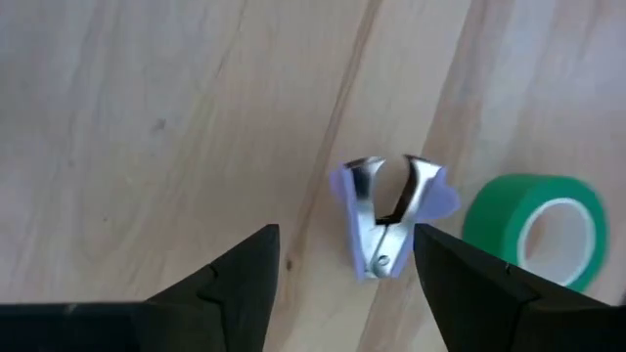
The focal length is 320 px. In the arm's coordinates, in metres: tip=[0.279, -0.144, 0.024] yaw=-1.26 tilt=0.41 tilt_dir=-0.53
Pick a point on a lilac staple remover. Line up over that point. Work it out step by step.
Lilac staple remover: pixel (394, 216)
Going straight down, the gripper lands at: (321, 219)
Error right in the picture: about 0.028 m
Error up in the picture: about 0.002 m
Picture right, in the arm's axes = (cos(yaw), sin(yaw)) = (cos(-1.26), sin(-1.26)) = (0.306, -0.952)
Picture up, in the arm's axes = (-sin(yaw), cos(yaw)) = (0.952, 0.306)
Move = error right * picture right + error up * picture up = 0.028 * (0.306, -0.952) + 0.002 * (0.952, 0.306) = (0.010, -0.026) m
New position = tip + move = (0.279, -0.144) + (0.010, -0.026) = (0.289, -0.170) m
Length of the move = sqrt(0.010^2 + (-0.026)^2) = 0.028 m
Lined up to begin with (within 0.02 m)? 0.028 >= 0.02, so no
